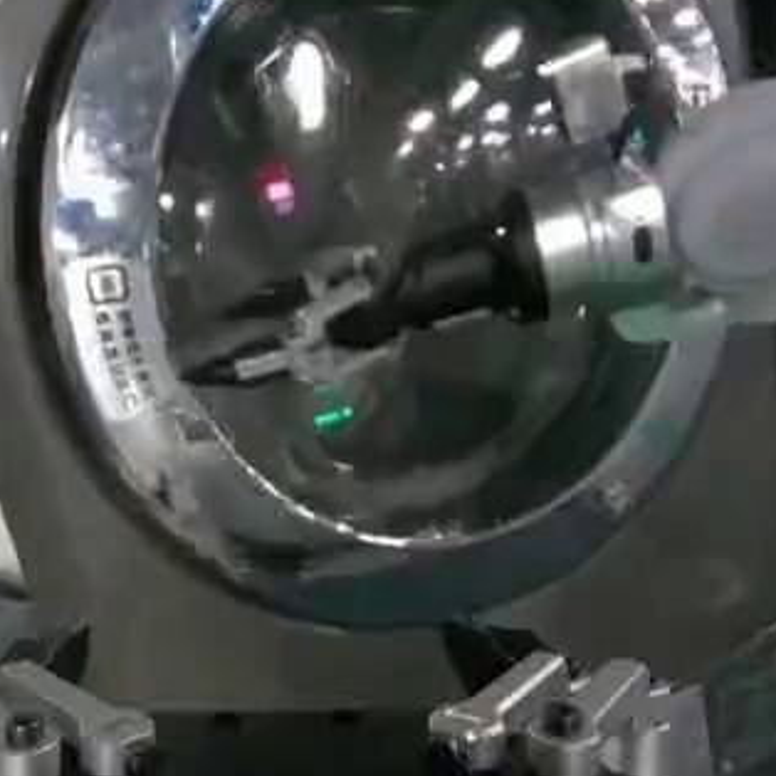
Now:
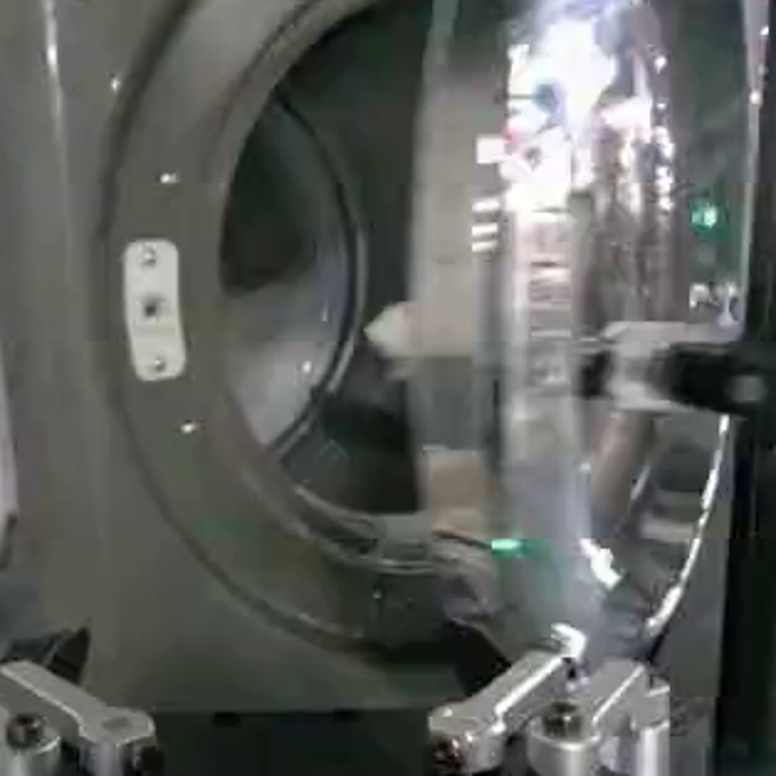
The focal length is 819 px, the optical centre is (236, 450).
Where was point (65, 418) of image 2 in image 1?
[25, 445]
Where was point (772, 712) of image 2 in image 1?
out of view
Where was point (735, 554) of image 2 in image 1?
out of view
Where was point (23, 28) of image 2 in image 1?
out of view
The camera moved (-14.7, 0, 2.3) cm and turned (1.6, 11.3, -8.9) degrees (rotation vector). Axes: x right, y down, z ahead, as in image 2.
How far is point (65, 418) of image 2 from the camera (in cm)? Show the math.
Match in image 1: (25, 445)
Lens distortion: small
With the camera's turn undone = (25, 445) rotated by (-1.6, -11.3, 8.9) degrees = (-156, 420)
Parallax in x = -156 - 65 = -221 px
Pixels from centre = -156 - 236 = -392 px
Depth = (focal length · move right - pixels from centre · move ahead) / parallax = (819 · (-14.7) - (-392) · 2.3) / (-221) = (-12039.3 - (-901.6)) / (-221) = -11137.7 / (-221) = 50.4 cm
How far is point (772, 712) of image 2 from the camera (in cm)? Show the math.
Match in image 1: out of view, so can't triangulate
Depth by eye ≈ 94.7 cm
